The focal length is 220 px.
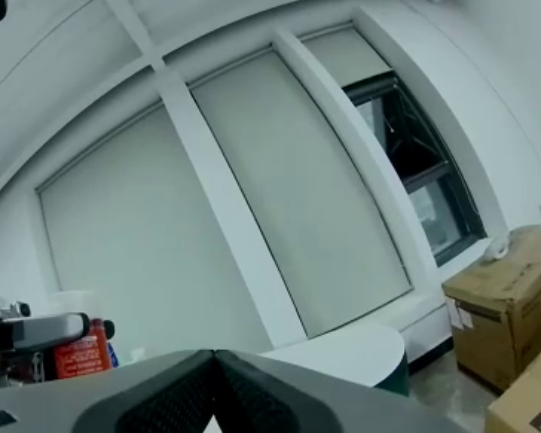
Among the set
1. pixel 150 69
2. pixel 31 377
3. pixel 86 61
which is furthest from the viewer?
pixel 150 69

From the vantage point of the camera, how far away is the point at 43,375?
0.401 feet

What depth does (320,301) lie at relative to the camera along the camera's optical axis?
1.428 meters

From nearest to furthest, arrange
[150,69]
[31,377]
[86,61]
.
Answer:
[31,377] < [86,61] < [150,69]

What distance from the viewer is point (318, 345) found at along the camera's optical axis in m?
1.120

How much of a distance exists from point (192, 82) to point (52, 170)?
1.518 meters

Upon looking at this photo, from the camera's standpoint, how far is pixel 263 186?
1551 millimetres

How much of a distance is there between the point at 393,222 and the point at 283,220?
71.5cm

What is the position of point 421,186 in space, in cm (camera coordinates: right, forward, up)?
(118.1, 169.8, 24.5)

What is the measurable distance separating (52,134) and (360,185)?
96.50 inches

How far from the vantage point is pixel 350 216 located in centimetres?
152.8

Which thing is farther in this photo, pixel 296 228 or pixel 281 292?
pixel 296 228

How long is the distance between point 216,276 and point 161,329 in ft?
1.879

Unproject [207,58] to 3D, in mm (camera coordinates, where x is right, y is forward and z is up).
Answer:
(-428, 1554, 1245)

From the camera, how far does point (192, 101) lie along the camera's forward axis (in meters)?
1.489

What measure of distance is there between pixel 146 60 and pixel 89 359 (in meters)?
1.934

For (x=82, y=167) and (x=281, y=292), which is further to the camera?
(x=82, y=167)

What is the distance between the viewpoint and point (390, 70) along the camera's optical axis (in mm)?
1760

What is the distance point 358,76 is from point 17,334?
2.270 metres

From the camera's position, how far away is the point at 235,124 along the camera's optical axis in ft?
5.352

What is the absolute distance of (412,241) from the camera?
133.0cm

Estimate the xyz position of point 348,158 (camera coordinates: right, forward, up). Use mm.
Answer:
(549, 1597, 404)

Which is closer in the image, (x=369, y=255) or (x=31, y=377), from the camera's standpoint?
(x=31, y=377)
